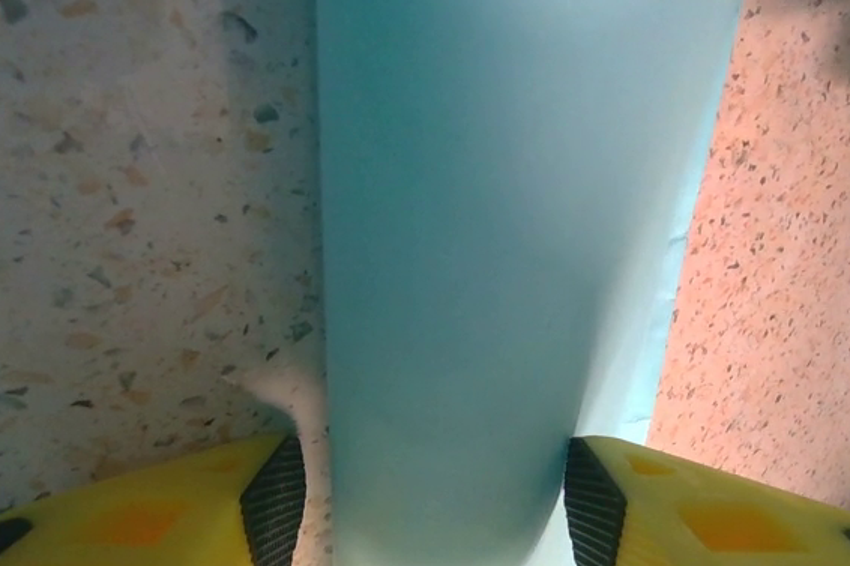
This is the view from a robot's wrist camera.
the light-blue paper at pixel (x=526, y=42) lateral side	Right
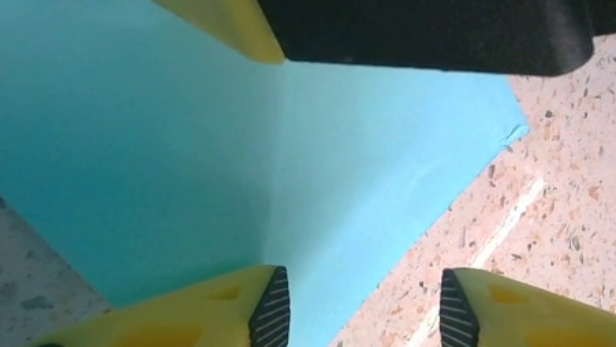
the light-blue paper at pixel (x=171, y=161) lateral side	Left
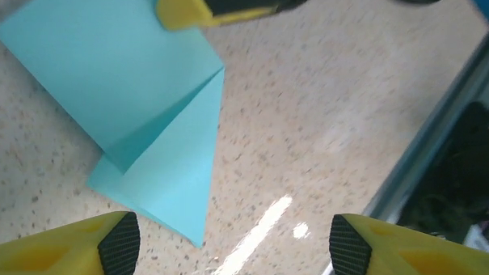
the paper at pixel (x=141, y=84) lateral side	Left
